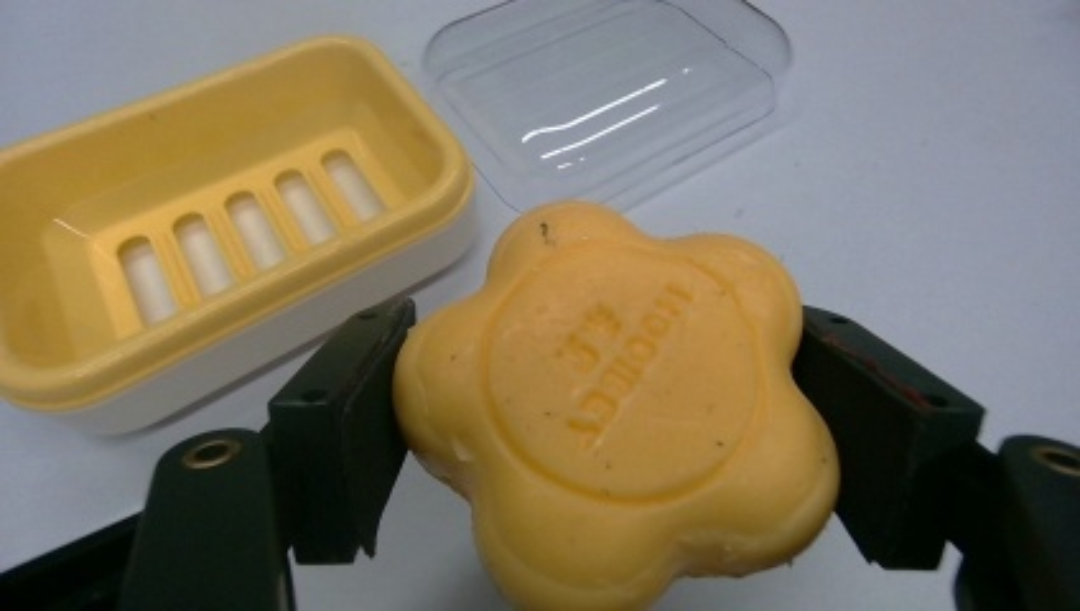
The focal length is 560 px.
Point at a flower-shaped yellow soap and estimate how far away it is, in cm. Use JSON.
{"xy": [604, 411], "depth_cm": 6.7}
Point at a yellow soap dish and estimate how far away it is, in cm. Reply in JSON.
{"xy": [222, 215], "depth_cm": 18.3}
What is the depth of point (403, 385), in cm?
7.6
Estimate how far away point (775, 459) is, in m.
0.065
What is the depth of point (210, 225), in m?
0.181
